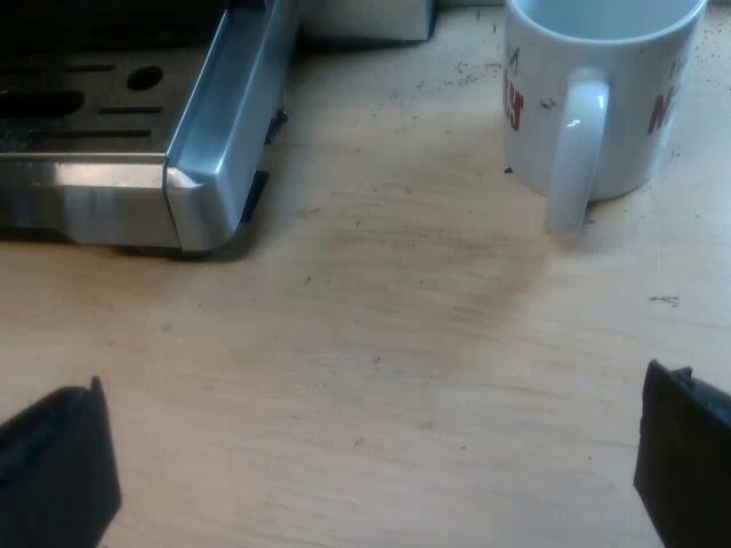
Q1. Please report the distance between the lens and the spot at 322,167. [centimetres] Return JSON.
A1. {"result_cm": 38.7}

Q2. At what distance from the camera does the spot at 40,433 appear? [centimetres] Return JSON.
A2. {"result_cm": 8.3}

Q3. At what distance from the camera does the spot at 495,362 appear? [centimetres] Return JSON.
A3. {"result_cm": 30.6}

Q4. How far away from the viewer does the spot at 166,238 sit? [centimetres] Return JSON.
A4. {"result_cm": 34.3}

Q5. Depth-wise, which is further back, the spot at 230,494 or the spot at 145,314? Return JSON.
A5. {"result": "spot at 145,314"}

Q6. Estimate the camera's range to the spot at 628,331. [centimetres] Return JSON.
A6. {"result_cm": 30.5}

Q7. Calculate the distance from the spot at 495,362 to the spot at 322,167. [centimetres] Return JSON.
A7. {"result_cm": 15.2}

